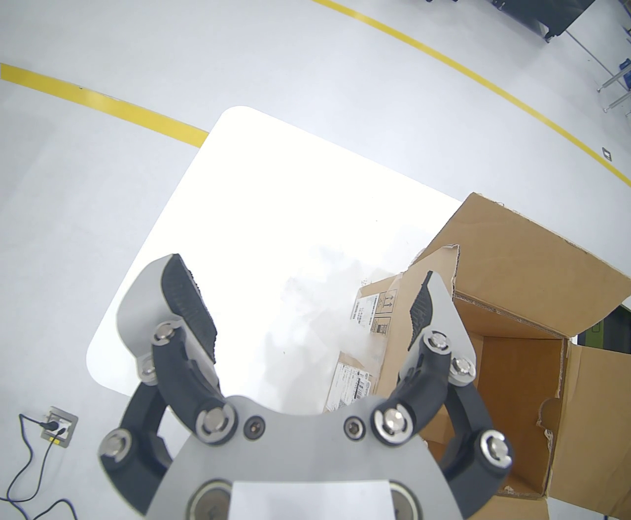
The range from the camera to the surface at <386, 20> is 1637 millimeters.
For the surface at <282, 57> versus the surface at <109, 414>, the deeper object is the surface at <282, 57>.
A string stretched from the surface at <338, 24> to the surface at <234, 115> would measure 1705 millimeters.
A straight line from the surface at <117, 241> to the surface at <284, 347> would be 945 millimeters long.
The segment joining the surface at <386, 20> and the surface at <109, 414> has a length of 2837 millimeters.
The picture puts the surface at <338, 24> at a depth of 1516 millimeters.
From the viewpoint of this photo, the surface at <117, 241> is 944 millimeters away.
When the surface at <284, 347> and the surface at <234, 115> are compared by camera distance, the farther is the surface at <234, 115>.
